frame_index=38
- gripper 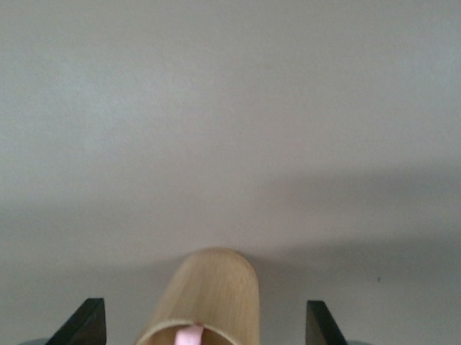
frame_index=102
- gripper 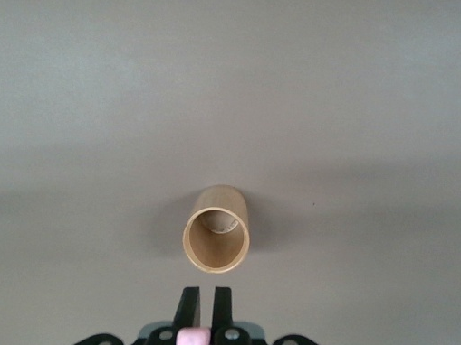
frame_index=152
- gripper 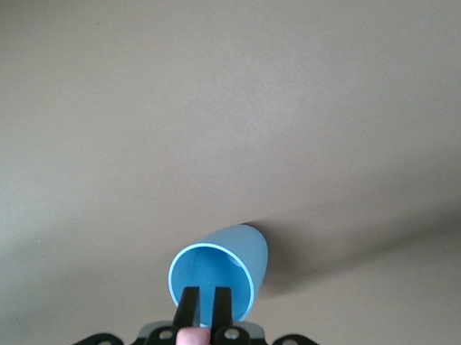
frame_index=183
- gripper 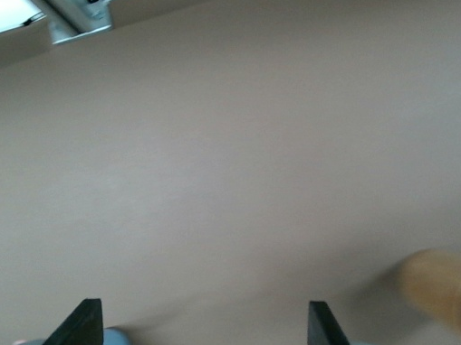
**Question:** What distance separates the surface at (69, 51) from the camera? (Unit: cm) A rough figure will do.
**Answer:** 48

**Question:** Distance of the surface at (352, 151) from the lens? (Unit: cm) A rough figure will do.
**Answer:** 45

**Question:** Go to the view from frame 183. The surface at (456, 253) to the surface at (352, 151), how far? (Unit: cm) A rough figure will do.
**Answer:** 18

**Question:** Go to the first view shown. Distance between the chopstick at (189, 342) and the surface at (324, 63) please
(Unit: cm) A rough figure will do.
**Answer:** 23

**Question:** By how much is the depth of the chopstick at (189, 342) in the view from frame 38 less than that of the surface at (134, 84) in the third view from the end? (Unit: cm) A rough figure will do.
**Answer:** 31

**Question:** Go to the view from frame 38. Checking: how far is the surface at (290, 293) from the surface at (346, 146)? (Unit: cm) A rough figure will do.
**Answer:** 14

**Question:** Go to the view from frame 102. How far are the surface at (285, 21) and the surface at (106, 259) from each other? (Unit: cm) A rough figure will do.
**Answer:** 45

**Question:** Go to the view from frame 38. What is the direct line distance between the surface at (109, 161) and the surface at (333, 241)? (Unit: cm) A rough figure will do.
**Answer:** 21

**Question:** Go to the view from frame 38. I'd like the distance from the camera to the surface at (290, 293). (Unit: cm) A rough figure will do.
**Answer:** 32

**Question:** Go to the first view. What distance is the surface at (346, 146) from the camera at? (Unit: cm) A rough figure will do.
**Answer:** 30

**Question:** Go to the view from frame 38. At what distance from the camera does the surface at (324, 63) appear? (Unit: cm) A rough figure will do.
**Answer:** 29

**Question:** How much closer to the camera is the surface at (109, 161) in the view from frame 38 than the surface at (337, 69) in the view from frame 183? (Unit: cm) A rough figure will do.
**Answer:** 14

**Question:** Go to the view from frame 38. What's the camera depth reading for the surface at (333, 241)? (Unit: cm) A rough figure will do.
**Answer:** 31

